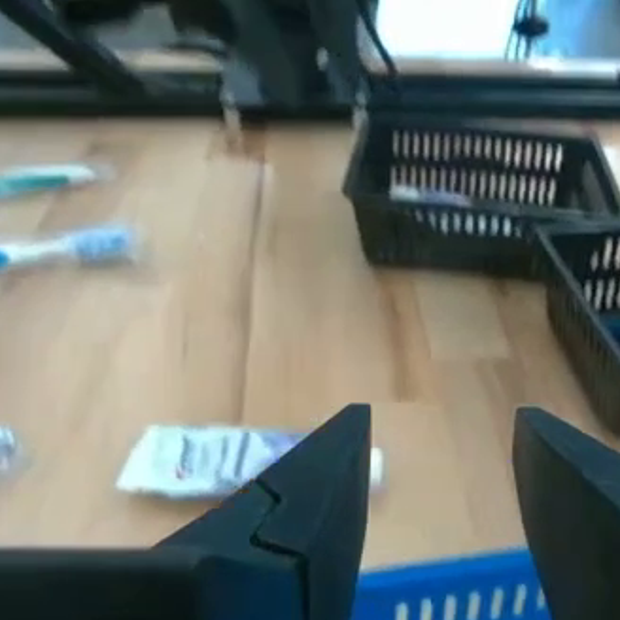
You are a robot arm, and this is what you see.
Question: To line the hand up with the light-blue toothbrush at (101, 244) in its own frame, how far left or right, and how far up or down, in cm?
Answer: It's 18 cm left and 3 cm down.

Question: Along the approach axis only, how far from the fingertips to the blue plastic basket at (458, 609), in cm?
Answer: Estimated 4 cm.

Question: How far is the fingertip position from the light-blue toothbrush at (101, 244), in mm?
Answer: Roughly 316 mm.

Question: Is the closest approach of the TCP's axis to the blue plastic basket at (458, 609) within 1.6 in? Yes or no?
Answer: no

